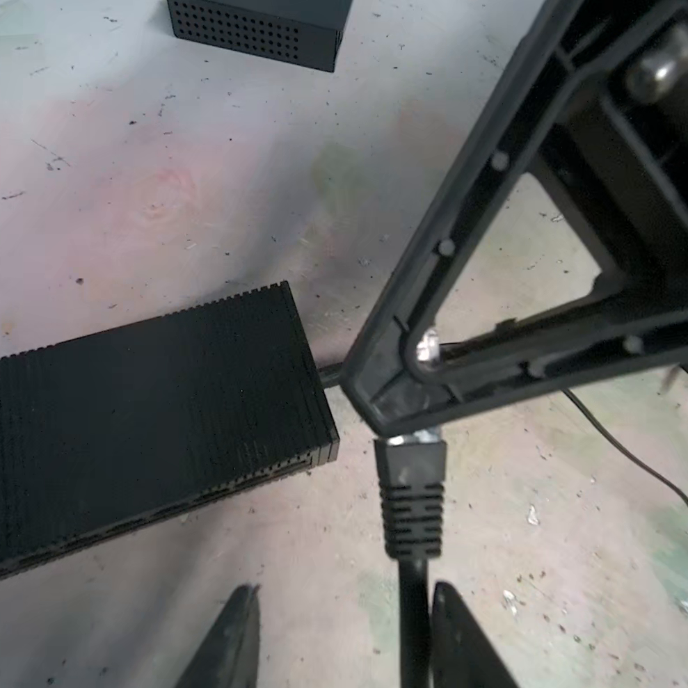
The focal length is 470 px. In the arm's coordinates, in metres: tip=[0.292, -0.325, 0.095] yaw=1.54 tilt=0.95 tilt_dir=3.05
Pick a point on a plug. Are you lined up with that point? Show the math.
Plug: pixel (411, 478)
Where the gripper would land, going straight down: (312, 602)
Error right in the picture ≈ 0.011 m
Error up in the picture ≈ 0.018 m
Picture right, in the arm's axes = (cos(yaw), sin(yaw)) = (cos(1.54), sin(1.54)) = (0.031, 1.000)
Picture up, in the arm's axes = (-sin(yaw), cos(yaw)) = (-1.000, 0.031)
Move = error right · picture right + error up · picture up = 0.011 · (0.031, 1.000) + 0.018 · (-1.000, 0.031) = (-0.018, 0.012) m
New position = tip + move = (0.292, -0.325) + (-0.018, 0.012) = (0.274, -0.313) m
Distance to move = √((-0.018)² + 0.012²) = 0.022 m
Lined up (within 0.02 m)? 0.022 ≥ 0.02, so no
